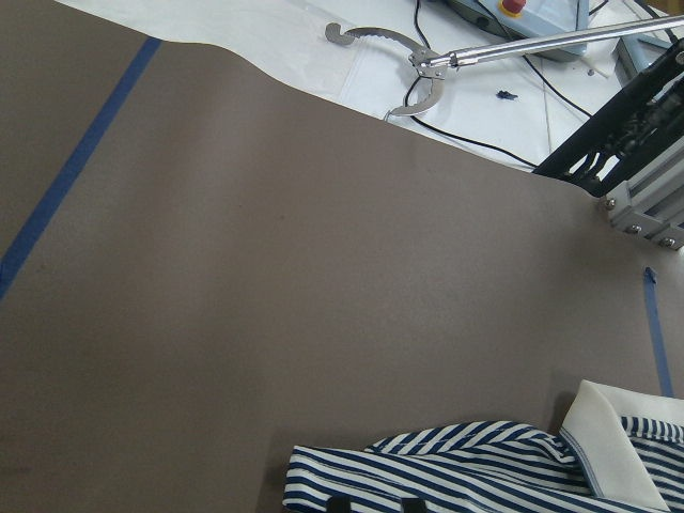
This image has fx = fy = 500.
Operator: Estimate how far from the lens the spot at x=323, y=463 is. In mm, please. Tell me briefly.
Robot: Looking through the camera, the spot at x=323, y=463 is about 234mm away.
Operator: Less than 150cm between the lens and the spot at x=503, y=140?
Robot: Yep.
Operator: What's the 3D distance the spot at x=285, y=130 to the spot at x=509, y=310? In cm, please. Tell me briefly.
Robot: The Euclidean distance from the spot at x=285, y=130 to the spot at x=509, y=310 measures 19.5cm.
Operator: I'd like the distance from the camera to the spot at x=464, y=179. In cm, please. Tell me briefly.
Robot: The spot at x=464, y=179 has a depth from the camera of 37.8cm.
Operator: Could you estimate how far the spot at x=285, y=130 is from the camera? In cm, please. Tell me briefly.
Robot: From where the picture was taken, the spot at x=285, y=130 is about 34.8cm away.
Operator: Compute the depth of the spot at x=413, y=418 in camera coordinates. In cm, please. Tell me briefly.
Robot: The spot at x=413, y=418 is at a depth of 27.1cm.
